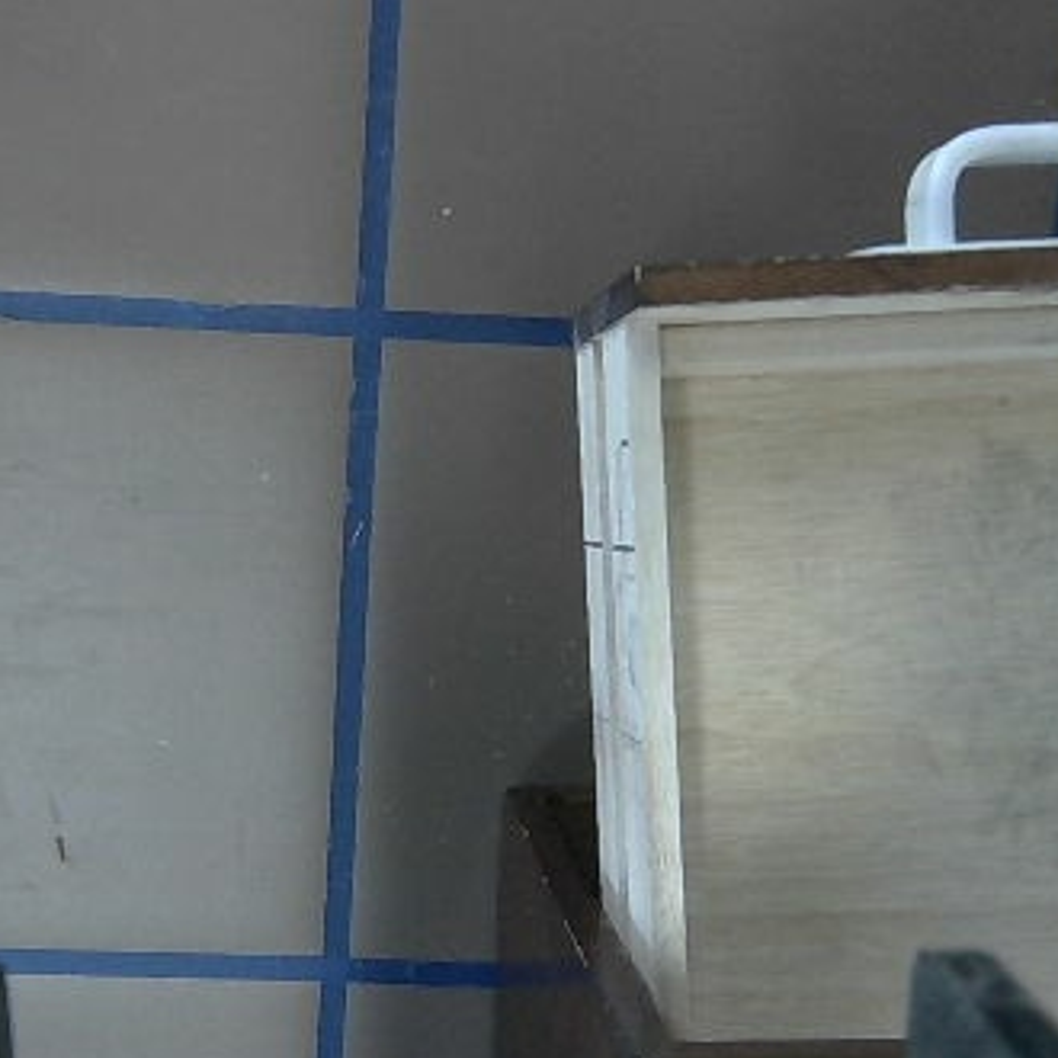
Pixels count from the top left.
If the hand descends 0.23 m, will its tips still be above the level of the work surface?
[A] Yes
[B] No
A
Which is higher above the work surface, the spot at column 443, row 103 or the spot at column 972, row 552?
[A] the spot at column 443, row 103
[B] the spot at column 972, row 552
B
